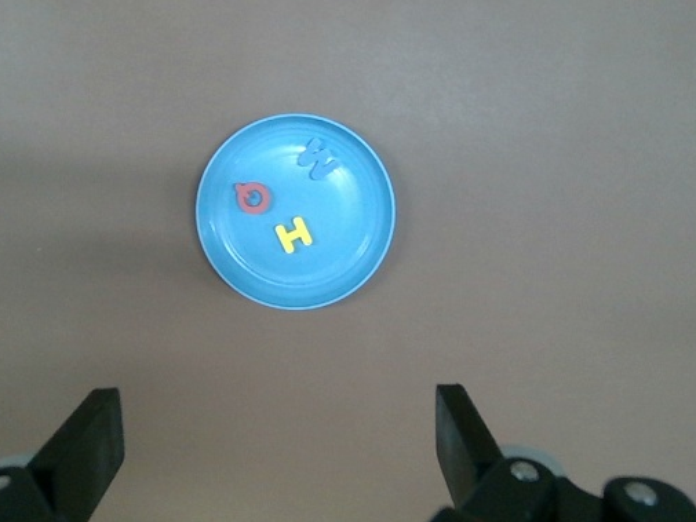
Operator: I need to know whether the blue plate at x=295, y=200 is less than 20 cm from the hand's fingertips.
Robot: No
